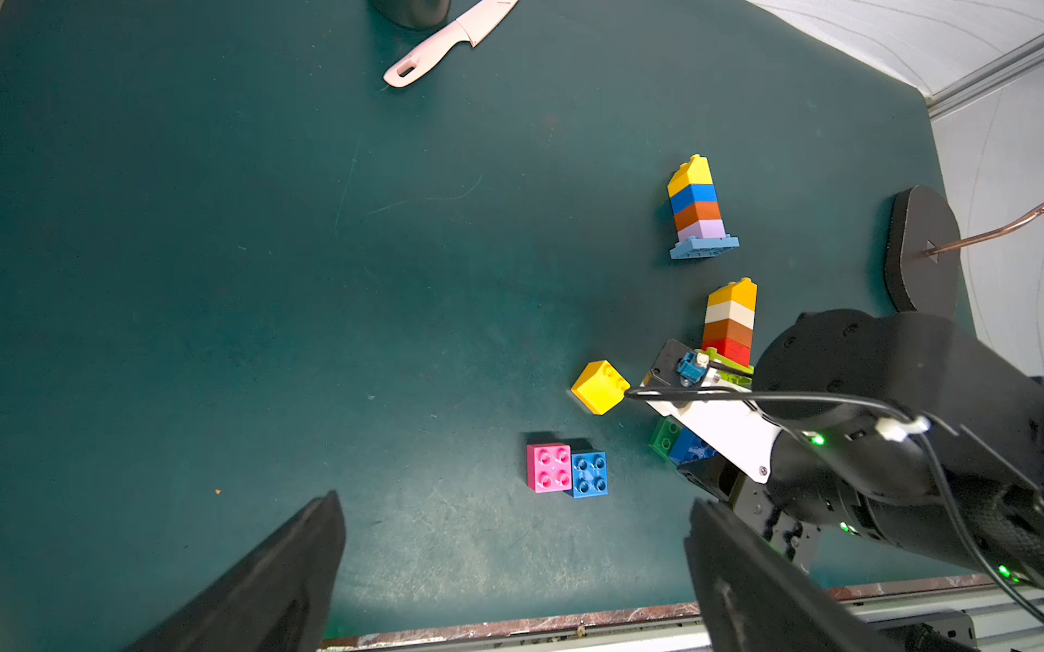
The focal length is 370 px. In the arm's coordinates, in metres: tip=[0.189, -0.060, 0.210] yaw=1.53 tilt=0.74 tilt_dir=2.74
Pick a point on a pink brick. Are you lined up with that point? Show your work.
Pink brick: pixel (548, 460)
Going straight down, the gripper lands at: (436, 443)
Offset right in the image ≈ 0.087 m
Offset up in the image ≈ -0.013 m
Image right, in the arm's axes = (cos(yaw), sin(yaw)) = (cos(1.53), sin(1.53)) = (0.041, 0.999)
Image up, in the arm's axes = (-sin(yaw), cos(yaw)) = (-0.999, 0.041)
Move = offset right · image right + offset up · image up = 0.087 · (0.041, 0.999) + (-0.013) · (-0.999, 0.041) = (0.017, 0.086) m
Target = tip + move = (0.189, -0.060) + (0.017, 0.086) = (0.206, 0.026) m
Distance to move = √(0.017² + 0.086²) = 0.088 m
Lined up (within 0.02 m)? 0.088 ≥ 0.02, so no
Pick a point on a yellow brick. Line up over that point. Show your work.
Yellow brick: pixel (600, 388)
Going straight down, the gripper lands at: (436, 443)
Offset right in the image ≈ 0.129 m
Offset up in the image ≈ 0.040 m
Image right, in the arm's axes = (cos(yaw), sin(yaw)) = (cos(1.53), sin(1.53)) = (0.041, 0.999)
Image up, in the arm's axes = (-sin(yaw), cos(yaw)) = (-0.999, 0.041)
Move = offset right · image right + offset up · image up = 0.129 · (0.041, 0.999) + 0.040 · (-0.999, 0.041) = (-0.035, 0.131) m
Target = tip + move = (0.189, -0.060) + (-0.035, 0.131) = (0.154, 0.071) m
Distance to move = √((-0.035)² + 0.131²) = 0.136 m
Lined up before the move (within 0.02 m)? 0.136 ≥ 0.02, so no
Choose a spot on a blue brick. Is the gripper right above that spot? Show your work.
Blue brick: pixel (589, 463)
Going straight down, the gripper lands at: (436, 443)
Offset right in the image ≈ 0.125 m
Offset up in the image ≈ -0.017 m
Image right, in the arm's axes = (cos(yaw), sin(yaw)) = (cos(1.53), sin(1.53)) = (0.041, 0.999)
Image up, in the arm's axes = (-sin(yaw), cos(yaw)) = (-0.999, 0.041)
Move = offset right · image right + offset up · image up = 0.125 · (0.041, 0.999) + (-0.017) · (-0.999, 0.041) = (0.022, 0.124) m
Target = tip + move = (0.189, -0.060) + (0.022, 0.124) = (0.211, 0.064) m
Distance to move = √(0.022² + 0.124²) = 0.126 m
Lined up (within 0.02 m)? 0.126 ≥ 0.02, so no
